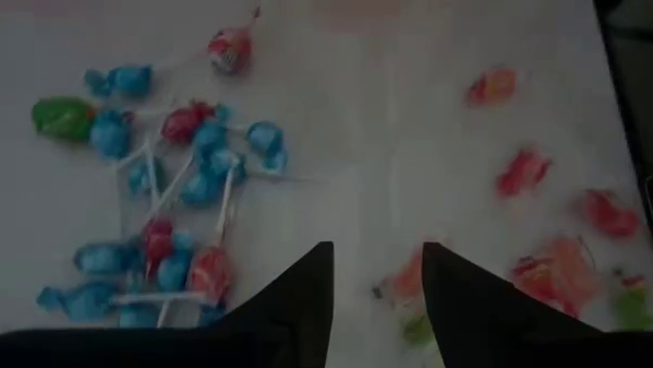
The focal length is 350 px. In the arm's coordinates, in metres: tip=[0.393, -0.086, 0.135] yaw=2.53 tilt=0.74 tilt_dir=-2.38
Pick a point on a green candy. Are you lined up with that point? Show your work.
Green candy: at (62, 114)
Where the gripper would land, going straight down: (330, 301)
Error right in the picture ≈ -0.173 m
Error up in the picture ≈ 0.105 m
Picture right, in the arm's axes = (cos(yaw), sin(yaw)) = (cos(2.53), sin(2.53)) = (-0.819, 0.574)
Picture up, in the arm's axes = (-sin(yaw), cos(yaw)) = (-0.574, -0.819)
Move = error right × picture right + error up × picture up = -0.173 × (-0.819, 0.574) + 0.105 × (-0.574, -0.819) = (0.081, -0.185) m
Target = tip + move = (0.393, -0.086) + (0.081, -0.185) = (0.474, -0.271) m
Length of the move = √(0.081² + (-0.185)²) = 0.202 m
Lined up (within 0.02 m)? 0.202 ≥ 0.02, so no
